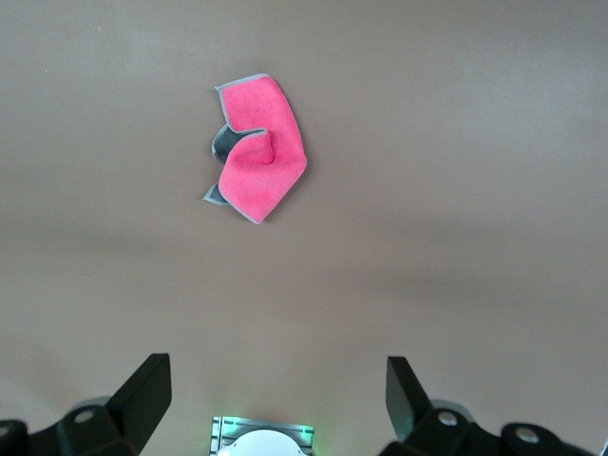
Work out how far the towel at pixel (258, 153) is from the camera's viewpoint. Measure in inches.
About 21.3 inches

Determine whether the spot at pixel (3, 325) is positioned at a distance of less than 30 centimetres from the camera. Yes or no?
No

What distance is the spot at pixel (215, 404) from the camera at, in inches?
About 27.2 inches

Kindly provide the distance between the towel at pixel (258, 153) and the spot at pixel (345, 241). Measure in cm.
About 19.5 centimetres

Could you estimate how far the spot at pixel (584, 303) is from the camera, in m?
About 0.629 metres

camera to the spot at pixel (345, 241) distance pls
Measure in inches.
About 23.5 inches

